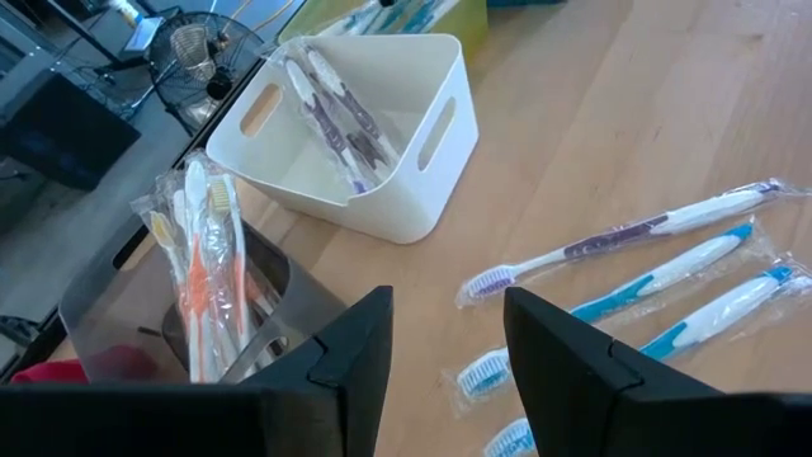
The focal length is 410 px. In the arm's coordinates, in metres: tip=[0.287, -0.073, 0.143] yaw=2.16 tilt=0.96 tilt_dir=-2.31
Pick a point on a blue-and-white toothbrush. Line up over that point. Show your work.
Blue-and-white toothbrush: pixel (517, 438)
Going straight down, the gripper lands at: (517, 405)
Error right in the picture: about -0.002 m
Error up in the picture: about -0.018 m
Picture right, in the arm's axes = (cos(yaw), sin(yaw)) = (cos(2.16), sin(2.16)) = (-0.556, 0.831)
Picture up, in the arm's axes = (-sin(yaw), cos(yaw)) = (-0.831, -0.556)
Move = error right * picture right + error up * picture up = -0.002 * (-0.556, 0.831) + (-0.018) * (-0.831, -0.556) = (0.016, 0.008) m
New position = tip + move = (0.287, -0.073) + (0.016, 0.008) = (0.303, -0.065) m
Distance to move = sqrt(0.016^2 + 0.008^2) = 0.018 m
Already lined up (within 0.02 m)? 0.018 < 0.02, so yes
